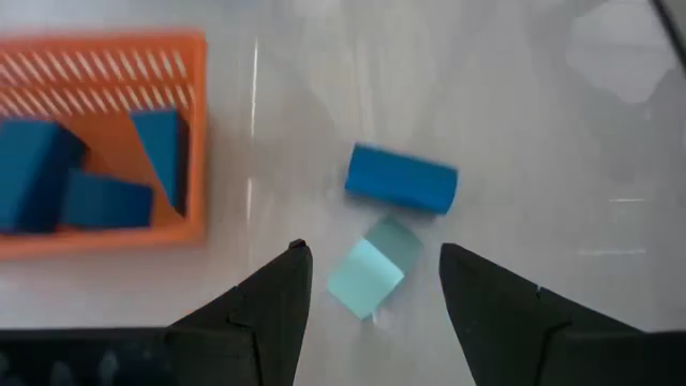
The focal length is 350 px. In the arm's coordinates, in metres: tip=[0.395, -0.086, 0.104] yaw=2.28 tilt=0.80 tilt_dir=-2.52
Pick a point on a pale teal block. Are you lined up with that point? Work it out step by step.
Pale teal block: pixel (364, 278)
Spot straight below the gripper: (349, 303)
Gap right in the picture: about 0.008 m
Gap up in the picture: about 0.012 m
Picture right, in the arm's axes = (cos(yaw), sin(yaw)) = (cos(2.28), sin(2.28)) = (-0.651, 0.759)
Picture up, in the arm's axes = (-sin(yaw), cos(yaw)) = (-0.759, -0.651)
Move = gap right * picture right + gap up * picture up = 0.008 * (-0.651, 0.759) + 0.012 * (-0.759, -0.651) = (-0.014, -0.002) m
Goal = tip + move = (0.395, -0.086) + (-0.014, -0.002) = (0.381, -0.088) m
Length of the move = sqrt((-0.014)^2 + (-0.002)^2) = 0.014 m
Lined up (within 0.02 m)? 0.014 < 0.02, so yes
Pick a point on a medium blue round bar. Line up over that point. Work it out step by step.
Medium blue round bar: pixel (402, 181)
Spot straight below the gripper: (349, 303)
Gap right in the picture: about 0.029 m
Gap up in the picture: about 0.065 m
Picture right, in the arm's axes = (cos(yaw), sin(yaw)) = (cos(2.28), sin(2.28)) = (-0.651, 0.759)
Picture up, in the arm's axes = (-sin(yaw), cos(yaw)) = (-0.759, -0.651)
Move = gap right * picture right + gap up * picture up = 0.029 * (-0.651, 0.759) + 0.065 * (-0.759, -0.651) = (-0.068, -0.020) m
Goal = tip + move = (0.395, -0.086) + (-0.068, -0.020) = (0.327, -0.106) m
Length of the move = sqrt((-0.068)^2 + (-0.020)^2) = 0.071 m
Lined up already (within 0.02 m)? 0.071 >= 0.02, so no
